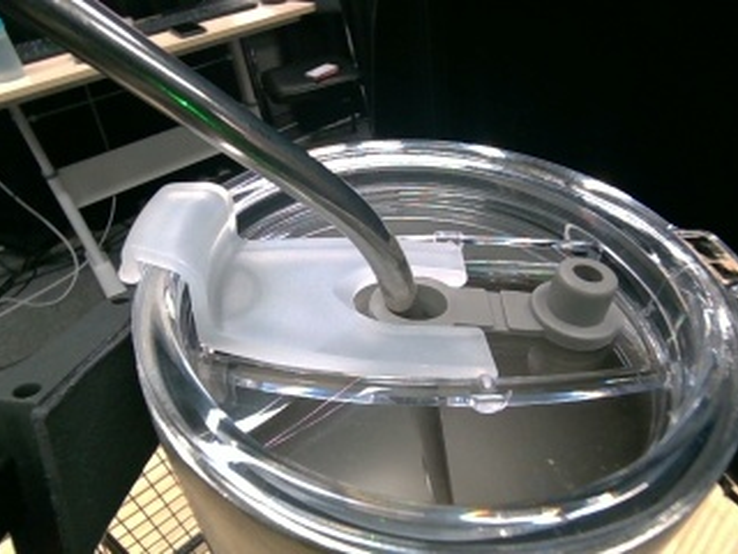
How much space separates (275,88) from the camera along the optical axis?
201.2cm

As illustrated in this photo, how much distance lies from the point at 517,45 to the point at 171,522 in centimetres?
112.0

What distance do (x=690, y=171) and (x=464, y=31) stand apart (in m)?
0.606

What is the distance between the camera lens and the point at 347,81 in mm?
2029

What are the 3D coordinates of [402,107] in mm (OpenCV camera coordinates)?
(99, -504, 1487)

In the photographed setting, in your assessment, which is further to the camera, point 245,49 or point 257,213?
point 245,49

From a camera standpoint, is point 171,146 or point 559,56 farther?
point 171,146

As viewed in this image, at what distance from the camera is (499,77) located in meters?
1.186

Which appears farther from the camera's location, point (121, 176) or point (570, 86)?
point (121, 176)

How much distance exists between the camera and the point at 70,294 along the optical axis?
1.803m

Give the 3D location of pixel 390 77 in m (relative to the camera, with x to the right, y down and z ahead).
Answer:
(0.064, -0.586, 1.468)

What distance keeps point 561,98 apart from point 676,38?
25.3 centimetres

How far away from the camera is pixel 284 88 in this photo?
1.991 metres

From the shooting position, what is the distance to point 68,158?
1.725 meters

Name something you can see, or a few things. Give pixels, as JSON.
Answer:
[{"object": "clear lid", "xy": [439, 347]}, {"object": "bent metal straw", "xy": [231, 128]}]

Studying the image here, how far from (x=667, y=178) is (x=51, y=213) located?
77.20 inches

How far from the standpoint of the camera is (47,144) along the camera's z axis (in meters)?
1.667

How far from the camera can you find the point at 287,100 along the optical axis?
200.8 centimetres
